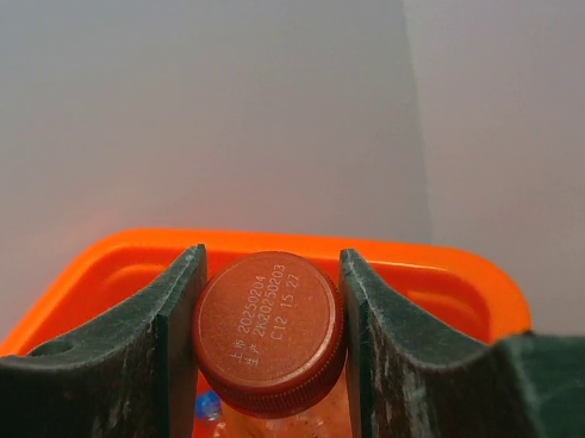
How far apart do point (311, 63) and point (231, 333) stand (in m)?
0.319

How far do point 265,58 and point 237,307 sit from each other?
0.287 metres

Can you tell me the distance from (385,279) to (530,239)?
254mm

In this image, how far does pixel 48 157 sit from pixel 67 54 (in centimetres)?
6.9

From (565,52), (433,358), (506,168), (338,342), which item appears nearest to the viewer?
(433,358)

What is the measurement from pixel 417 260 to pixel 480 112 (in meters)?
0.218

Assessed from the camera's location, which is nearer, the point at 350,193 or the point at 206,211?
the point at 206,211

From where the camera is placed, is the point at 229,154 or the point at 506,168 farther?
the point at 506,168

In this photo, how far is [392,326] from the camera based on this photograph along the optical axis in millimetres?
86

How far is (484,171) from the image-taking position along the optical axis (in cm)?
45.2

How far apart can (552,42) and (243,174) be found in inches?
10.00

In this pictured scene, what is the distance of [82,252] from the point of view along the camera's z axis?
13.47 inches

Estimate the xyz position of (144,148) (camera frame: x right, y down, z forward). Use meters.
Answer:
(-0.108, -0.052, 0.341)

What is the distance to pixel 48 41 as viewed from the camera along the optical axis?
278 millimetres

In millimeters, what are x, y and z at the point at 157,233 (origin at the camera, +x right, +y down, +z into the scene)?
(-98, 11, 341)

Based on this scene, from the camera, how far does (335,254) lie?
28.1cm

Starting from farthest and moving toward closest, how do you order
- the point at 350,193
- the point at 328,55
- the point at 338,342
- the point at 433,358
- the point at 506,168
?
the point at 350,193 → the point at 506,168 → the point at 328,55 → the point at 338,342 → the point at 433,358

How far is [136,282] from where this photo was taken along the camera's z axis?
1.140 ft

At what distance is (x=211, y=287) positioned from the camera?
122mm

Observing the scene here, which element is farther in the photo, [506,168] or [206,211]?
[506,168]

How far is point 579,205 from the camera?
38.1 centimetres

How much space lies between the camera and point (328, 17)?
377 mm

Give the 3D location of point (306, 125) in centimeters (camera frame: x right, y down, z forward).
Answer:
(1.3, -8.3, 41.3)
